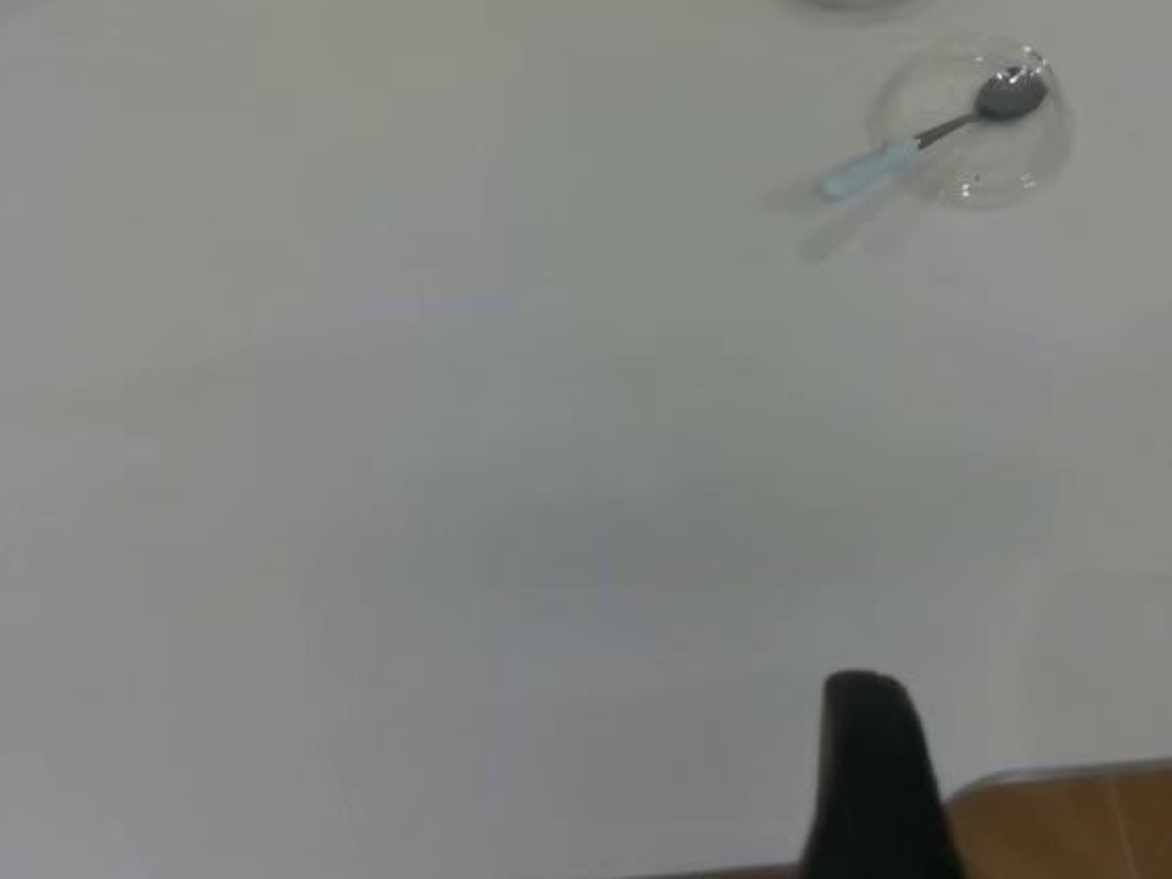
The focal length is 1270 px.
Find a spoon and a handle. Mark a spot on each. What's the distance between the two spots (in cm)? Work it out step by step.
Spoon: at (1013, 92), depth ≈ 59.0 cm
Handle: at (855, 175), depth ≈ 57.4 cm
Offset across the image ≈ 8.5 cm
Depth offset = 59.0 - 57.4 = 1.6 cm
Distance = √(offset across the image² + depth offset²) = √(8.5² + 1.6²) = 8.6 cm
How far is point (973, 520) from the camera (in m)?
0.502
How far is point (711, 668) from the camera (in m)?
0.478
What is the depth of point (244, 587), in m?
0.495
